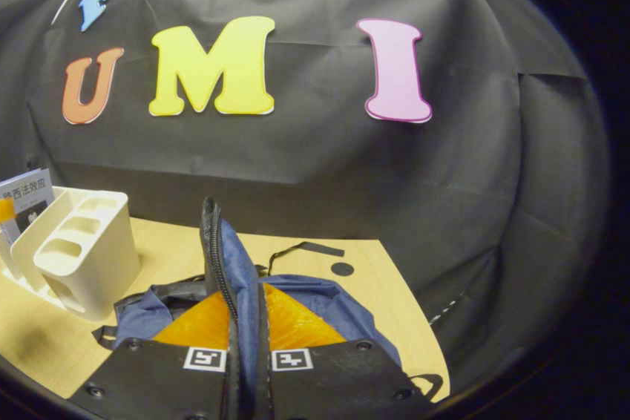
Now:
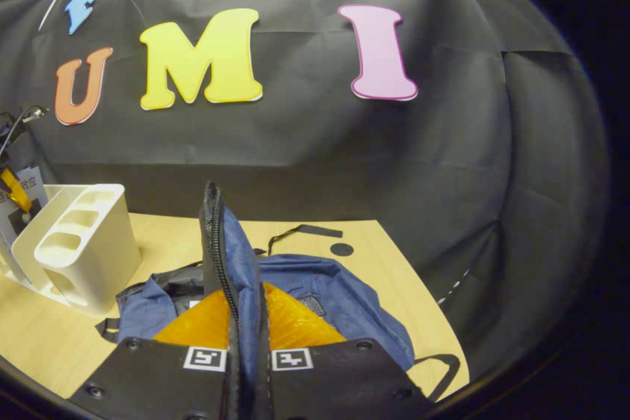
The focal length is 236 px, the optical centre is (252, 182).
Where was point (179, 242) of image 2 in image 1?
[180, 253]
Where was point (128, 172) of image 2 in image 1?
[133, 177]
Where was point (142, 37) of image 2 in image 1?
[154, 40]
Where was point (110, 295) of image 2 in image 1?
[108, 303]
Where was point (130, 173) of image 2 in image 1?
[135, 178]
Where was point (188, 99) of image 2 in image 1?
[198, 108]
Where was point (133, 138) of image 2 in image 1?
[139, 143]
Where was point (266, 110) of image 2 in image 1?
[277, 124]
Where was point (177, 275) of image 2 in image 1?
[177, 289]
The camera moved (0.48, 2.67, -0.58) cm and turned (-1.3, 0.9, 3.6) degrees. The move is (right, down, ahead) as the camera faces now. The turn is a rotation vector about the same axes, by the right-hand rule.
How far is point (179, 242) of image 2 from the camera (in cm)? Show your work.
Same point in image 1: (180, 253)
Lens distortion: too large to triangulate
Depth: about 54.5 cm
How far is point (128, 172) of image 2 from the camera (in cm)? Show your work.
Same point in image 1: (133, 177)
Lens distortion: too large to triangulate
Depth: about 65.0 cm
